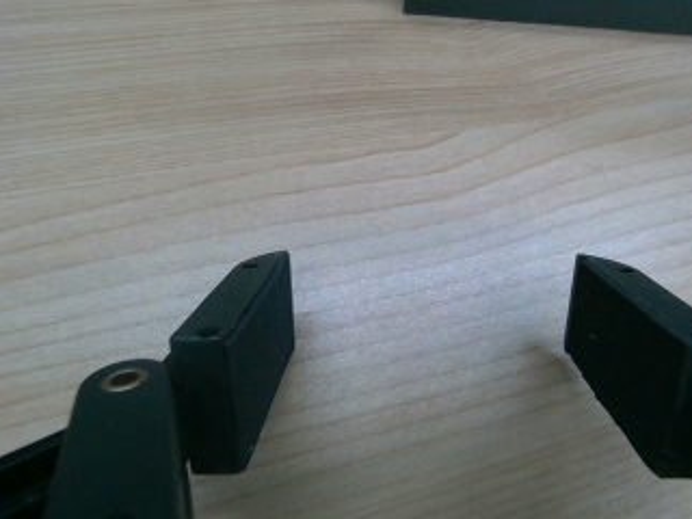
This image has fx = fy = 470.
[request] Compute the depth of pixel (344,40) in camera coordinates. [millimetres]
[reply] 158
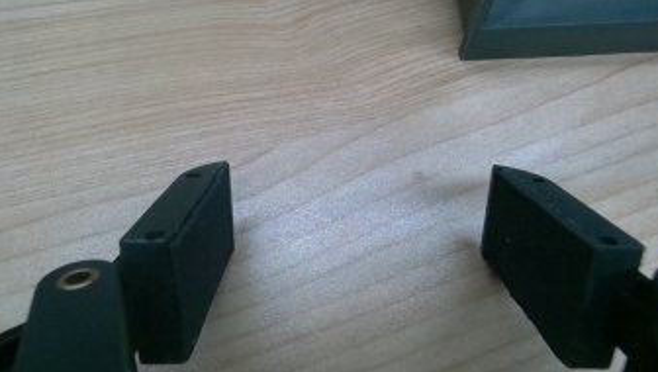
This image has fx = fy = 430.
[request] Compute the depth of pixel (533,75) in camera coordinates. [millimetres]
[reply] 138
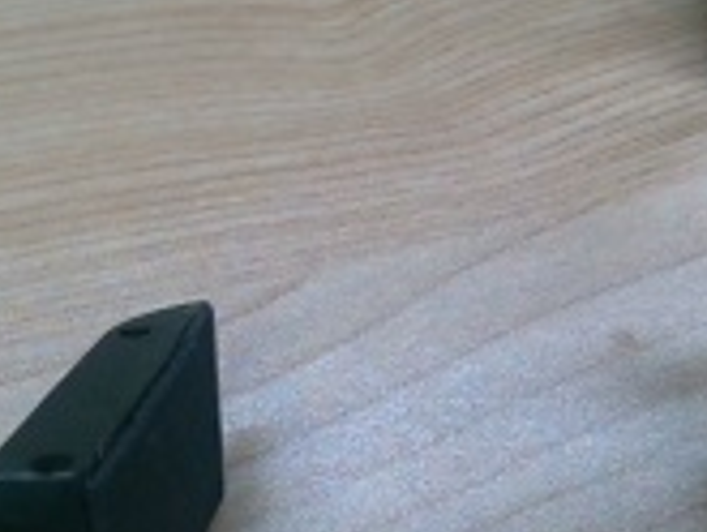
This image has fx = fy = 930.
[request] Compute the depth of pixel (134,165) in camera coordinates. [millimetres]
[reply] 134
